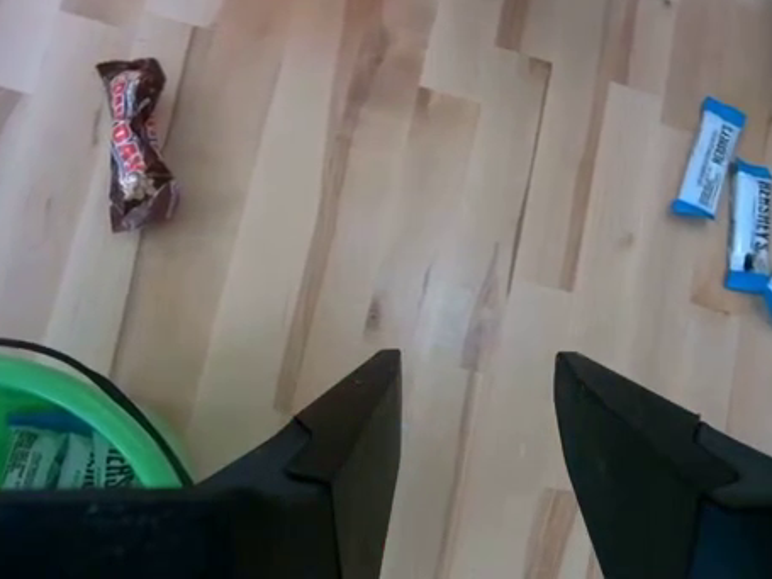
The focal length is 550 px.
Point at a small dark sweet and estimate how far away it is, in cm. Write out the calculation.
Pixel: (141, 182)
Edge pixels: (131, 61), (145, 223)
Size in the image = √((145 - 131)² + (223 - 61)²) = 163 px
Real size ≈ 9.3 cm
Distance from the camera = focal length × real size / size in the image = 550 × 9.3 / 163 = 31.4 cm
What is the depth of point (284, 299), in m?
0.334
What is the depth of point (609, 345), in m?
0.371
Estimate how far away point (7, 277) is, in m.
0.306
